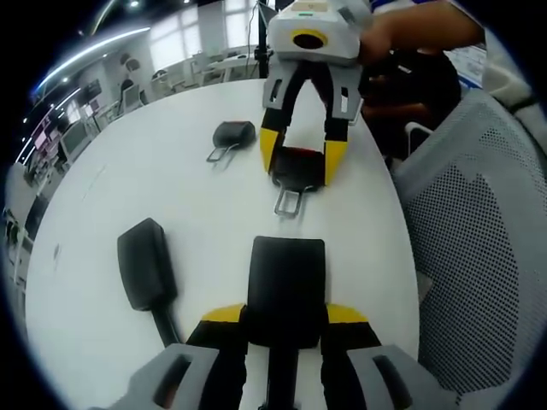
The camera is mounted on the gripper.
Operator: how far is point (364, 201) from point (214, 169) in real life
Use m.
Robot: Approximately 0.177 meters
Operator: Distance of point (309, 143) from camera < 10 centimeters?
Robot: No
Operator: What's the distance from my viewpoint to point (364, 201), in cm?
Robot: Approximately 17.6 centimeters
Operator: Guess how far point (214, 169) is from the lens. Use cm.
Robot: Approximately 20.7 centimeters
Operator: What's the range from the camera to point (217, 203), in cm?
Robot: Approximately 17.7 centimeters
